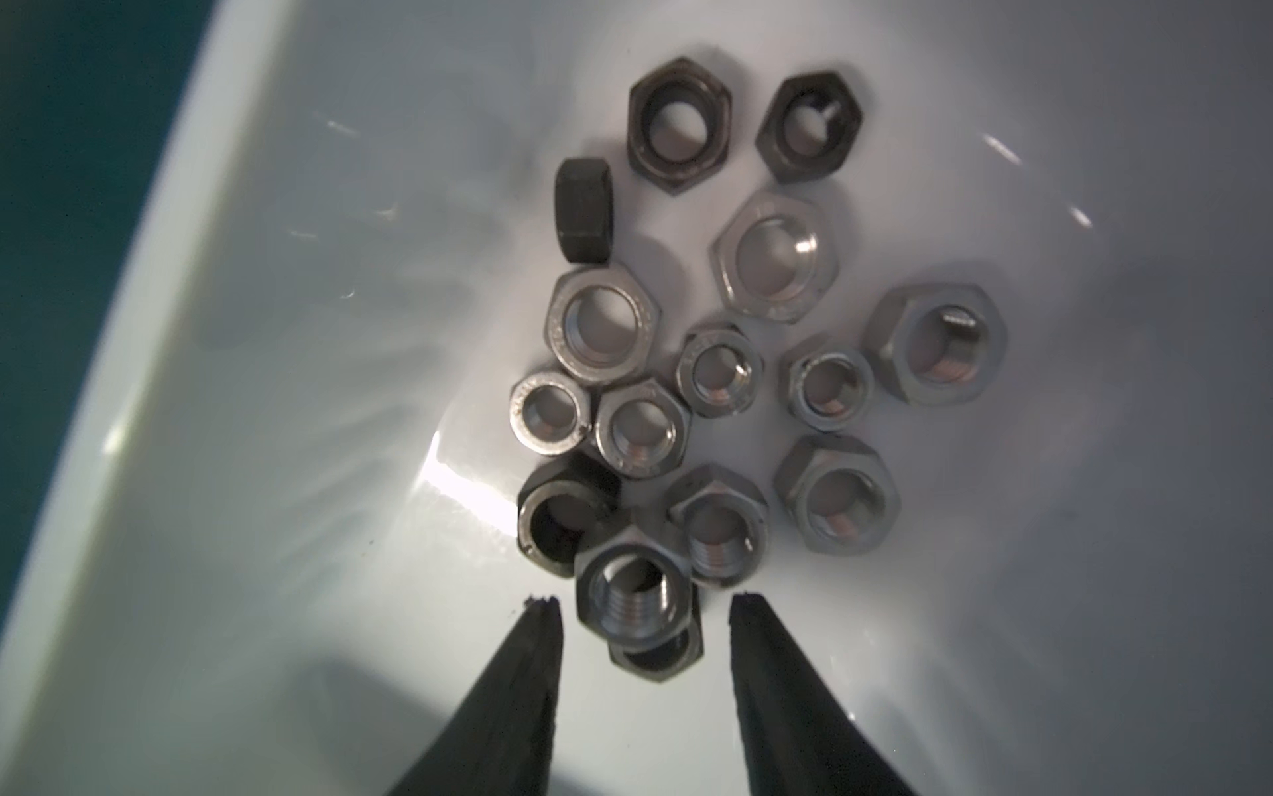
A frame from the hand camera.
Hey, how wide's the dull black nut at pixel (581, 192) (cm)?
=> 1.1 cm.
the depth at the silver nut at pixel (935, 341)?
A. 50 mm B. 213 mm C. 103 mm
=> C. 103 mm
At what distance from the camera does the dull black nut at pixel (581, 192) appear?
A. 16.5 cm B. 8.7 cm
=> B. 8.7 cm
